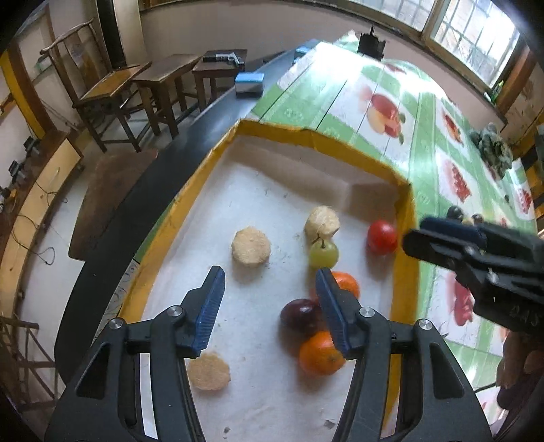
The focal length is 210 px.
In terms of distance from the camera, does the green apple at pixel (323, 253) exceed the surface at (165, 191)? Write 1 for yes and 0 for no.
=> 0
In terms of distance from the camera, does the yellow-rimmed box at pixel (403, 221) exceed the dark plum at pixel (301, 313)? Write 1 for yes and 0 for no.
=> 1
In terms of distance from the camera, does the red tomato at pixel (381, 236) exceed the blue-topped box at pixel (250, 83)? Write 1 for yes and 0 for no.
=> 0
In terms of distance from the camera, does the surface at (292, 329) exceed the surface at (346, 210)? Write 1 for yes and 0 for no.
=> 0
